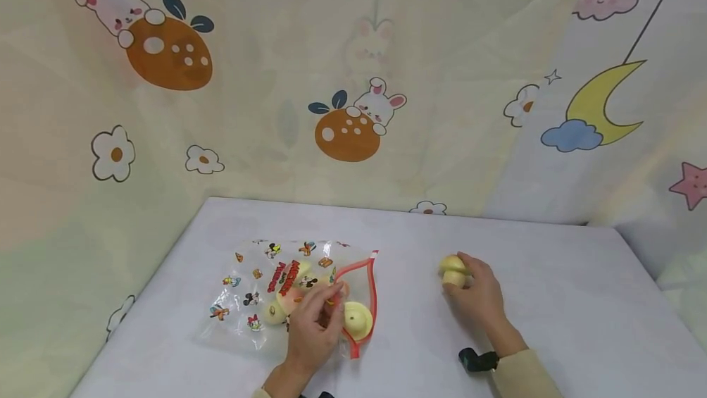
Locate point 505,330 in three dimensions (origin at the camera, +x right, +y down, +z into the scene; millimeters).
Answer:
(227, 219, 489)

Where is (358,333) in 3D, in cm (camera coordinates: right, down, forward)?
(0.8, 23.6, 51.9)

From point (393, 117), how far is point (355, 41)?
157mm

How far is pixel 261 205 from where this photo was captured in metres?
0.789

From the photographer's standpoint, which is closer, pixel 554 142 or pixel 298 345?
pixel 298 345

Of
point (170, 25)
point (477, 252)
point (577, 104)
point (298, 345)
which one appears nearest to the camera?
point (298, 345)

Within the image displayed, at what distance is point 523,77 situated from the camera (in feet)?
1.825

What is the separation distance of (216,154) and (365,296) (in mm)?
455

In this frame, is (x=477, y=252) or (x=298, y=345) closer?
(x=298, y=345)

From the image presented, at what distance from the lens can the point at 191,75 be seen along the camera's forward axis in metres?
0.573

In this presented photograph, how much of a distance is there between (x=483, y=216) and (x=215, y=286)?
0.623 metres

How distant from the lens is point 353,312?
51.0 centimetres

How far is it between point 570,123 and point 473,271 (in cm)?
35.6

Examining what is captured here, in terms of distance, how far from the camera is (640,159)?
67.6cm

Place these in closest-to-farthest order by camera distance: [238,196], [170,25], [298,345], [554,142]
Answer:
1. [298,345]
2. [170,25]
3. [554,142]
4. [238,196]

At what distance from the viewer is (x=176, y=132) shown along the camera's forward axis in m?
0.639

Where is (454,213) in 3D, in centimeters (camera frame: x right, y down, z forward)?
(24.9, 3.9, 80.6)

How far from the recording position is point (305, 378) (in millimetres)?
439

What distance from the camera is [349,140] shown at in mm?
667

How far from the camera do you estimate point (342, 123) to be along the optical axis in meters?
0.640

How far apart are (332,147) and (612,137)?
1.769 ft

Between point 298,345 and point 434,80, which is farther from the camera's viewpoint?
point 434,80

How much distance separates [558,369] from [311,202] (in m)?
0.594
